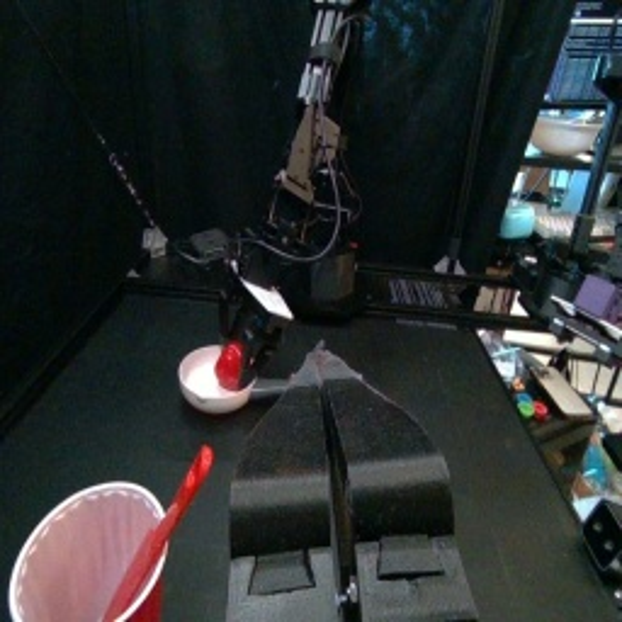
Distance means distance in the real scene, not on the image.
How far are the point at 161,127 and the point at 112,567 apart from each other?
905mm

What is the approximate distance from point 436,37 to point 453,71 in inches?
2.89

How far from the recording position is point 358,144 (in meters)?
0.992

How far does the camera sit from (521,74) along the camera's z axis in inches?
36.09

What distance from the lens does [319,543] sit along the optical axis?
7.1cm

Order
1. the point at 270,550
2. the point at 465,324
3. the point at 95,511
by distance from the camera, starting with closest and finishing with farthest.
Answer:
the point at 270,550 → the point at 95,511 → the point at 465,324

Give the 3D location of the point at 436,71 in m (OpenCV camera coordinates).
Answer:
(0.304, -0.447, 0.930)

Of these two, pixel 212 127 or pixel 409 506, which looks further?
pixel 212 127

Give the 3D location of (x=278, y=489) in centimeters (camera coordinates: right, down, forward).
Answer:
(-0.7, 2.5, 7.3)

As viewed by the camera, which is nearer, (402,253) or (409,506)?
(409,506)

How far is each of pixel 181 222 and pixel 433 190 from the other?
2.307ft

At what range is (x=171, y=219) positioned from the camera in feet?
3.544

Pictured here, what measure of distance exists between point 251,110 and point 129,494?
2.781ft

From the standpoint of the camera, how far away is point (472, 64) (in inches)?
36.08

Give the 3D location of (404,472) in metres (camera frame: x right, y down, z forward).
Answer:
(0.018, 0.023, 0.073)

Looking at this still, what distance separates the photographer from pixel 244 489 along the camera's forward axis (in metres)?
0.073

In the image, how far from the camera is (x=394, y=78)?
941mm

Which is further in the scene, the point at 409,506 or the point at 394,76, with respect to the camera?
the point at 394,76

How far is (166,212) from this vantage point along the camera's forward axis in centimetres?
107.5

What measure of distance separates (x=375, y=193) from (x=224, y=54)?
1.518 feet

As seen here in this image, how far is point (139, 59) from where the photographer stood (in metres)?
0.941

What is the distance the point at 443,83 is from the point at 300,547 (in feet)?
3.389

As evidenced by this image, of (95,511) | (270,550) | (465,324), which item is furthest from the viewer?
(465,324)
